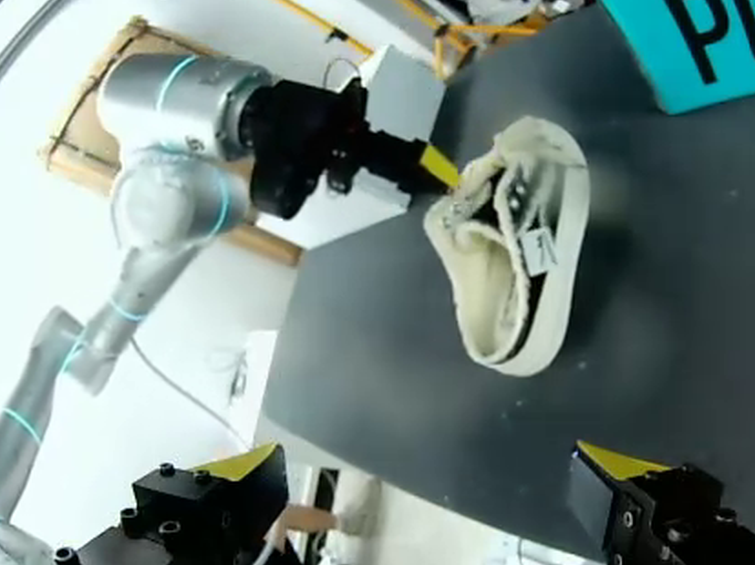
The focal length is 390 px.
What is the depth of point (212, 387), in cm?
141.6
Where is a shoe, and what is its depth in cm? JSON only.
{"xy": [507, 230], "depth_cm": 27.1}
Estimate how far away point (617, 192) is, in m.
0.306
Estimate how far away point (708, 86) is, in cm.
22.5
